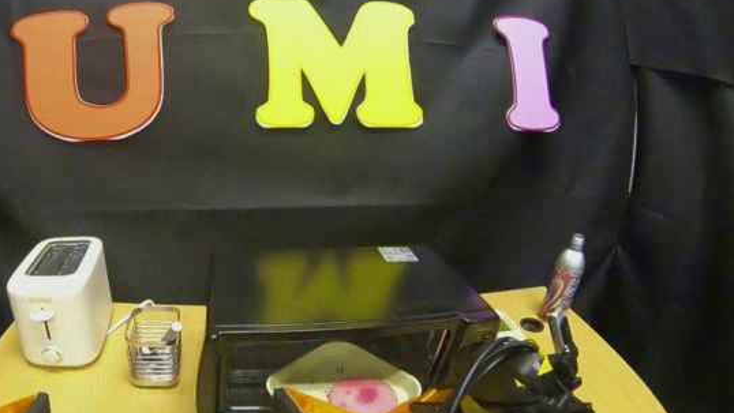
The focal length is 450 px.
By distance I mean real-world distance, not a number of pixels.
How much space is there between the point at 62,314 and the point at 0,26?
0.624 metres

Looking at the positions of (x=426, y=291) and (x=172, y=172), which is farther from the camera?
(x=172, y=172)

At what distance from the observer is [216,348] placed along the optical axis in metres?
0.375

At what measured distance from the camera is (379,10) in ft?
2.657

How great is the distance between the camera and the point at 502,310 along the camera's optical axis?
0.825m

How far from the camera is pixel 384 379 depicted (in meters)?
0.509

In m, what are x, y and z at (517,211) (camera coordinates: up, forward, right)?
(-0.011, 1.010, 0.372)

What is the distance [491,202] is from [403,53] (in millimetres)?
402

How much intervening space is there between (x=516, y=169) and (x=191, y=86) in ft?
2.383

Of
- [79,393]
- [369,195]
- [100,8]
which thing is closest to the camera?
[79,393]

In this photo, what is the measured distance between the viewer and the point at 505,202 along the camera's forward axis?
0.988 m

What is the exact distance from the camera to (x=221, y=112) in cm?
74.9

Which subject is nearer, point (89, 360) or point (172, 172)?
point (89, 360)

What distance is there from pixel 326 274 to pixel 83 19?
0.659m

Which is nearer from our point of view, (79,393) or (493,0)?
(79,393)

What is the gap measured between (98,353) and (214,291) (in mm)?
260

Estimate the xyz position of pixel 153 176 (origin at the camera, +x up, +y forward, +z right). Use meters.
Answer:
(0.065, 0.720, -0.383)

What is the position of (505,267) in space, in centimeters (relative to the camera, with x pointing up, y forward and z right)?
(-16.0, 104.9, 35.9)

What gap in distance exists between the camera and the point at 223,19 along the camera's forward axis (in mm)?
708

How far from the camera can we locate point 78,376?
462mm

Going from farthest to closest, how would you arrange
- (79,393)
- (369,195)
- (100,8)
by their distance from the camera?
1. (369,195)
2. (100,8)
3. (79,393)

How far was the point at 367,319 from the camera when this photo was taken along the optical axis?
430 millimetres

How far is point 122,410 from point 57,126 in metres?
0.581
